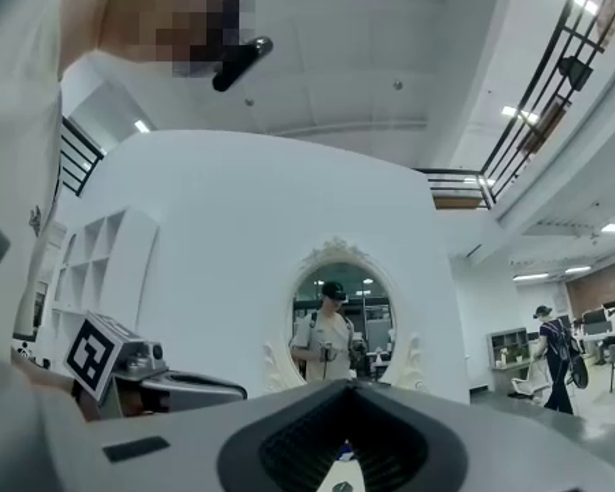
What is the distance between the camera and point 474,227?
2.346m

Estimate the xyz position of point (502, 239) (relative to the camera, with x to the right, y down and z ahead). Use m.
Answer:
(2.761, -0.191, 2.189)

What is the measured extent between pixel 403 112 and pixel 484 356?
5379 mm

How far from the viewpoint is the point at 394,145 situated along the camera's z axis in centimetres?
469.0

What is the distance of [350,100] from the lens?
3999 mm

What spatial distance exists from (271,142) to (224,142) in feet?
1.394

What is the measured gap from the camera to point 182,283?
3.533 ft

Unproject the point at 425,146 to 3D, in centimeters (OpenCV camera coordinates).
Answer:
(279.8, -256.6, 443.1)

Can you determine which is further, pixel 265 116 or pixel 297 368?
pixel 265 116

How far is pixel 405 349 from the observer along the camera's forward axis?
2.128 ft

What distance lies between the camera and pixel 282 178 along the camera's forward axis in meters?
1.207

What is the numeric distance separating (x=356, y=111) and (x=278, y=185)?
4.216m

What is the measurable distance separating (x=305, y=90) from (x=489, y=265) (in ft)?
17.101

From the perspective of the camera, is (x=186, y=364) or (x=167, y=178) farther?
(x=167, y=178)

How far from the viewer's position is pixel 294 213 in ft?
3.468

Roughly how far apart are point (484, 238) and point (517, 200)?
75.1cm

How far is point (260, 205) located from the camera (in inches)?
45.06

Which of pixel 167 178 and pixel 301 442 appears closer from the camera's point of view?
pixel 301 442

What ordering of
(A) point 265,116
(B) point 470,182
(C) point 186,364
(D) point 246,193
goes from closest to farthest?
(C) point 186,364, (D) point 246,193, (B) point 470,182, (A) point 265,116

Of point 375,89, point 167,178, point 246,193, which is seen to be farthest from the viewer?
point 375,89

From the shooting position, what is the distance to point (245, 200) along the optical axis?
1.197m

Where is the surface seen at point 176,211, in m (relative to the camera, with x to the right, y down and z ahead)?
(-0.882, -0.249, 1.341)

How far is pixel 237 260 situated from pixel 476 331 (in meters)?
4.045
